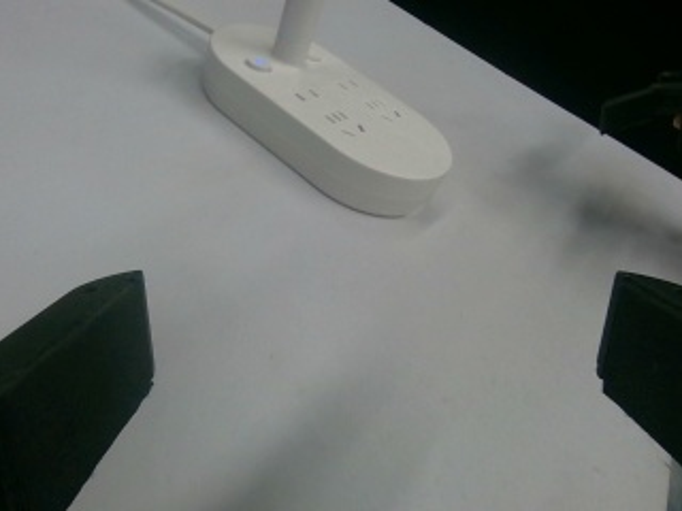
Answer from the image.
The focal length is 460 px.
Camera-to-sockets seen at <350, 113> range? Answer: 28.0 centimetres.
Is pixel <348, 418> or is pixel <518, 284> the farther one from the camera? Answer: Pixel <518, 284>.
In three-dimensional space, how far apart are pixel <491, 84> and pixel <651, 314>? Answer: 48.2 centimetres.
